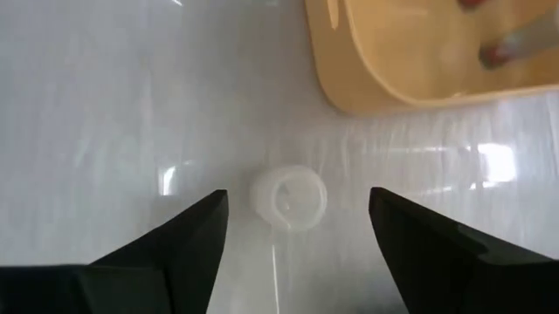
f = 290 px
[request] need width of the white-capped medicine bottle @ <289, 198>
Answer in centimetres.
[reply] roughly 5.1 cm
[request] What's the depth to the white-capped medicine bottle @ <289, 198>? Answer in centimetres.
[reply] roughly 18.8 cm
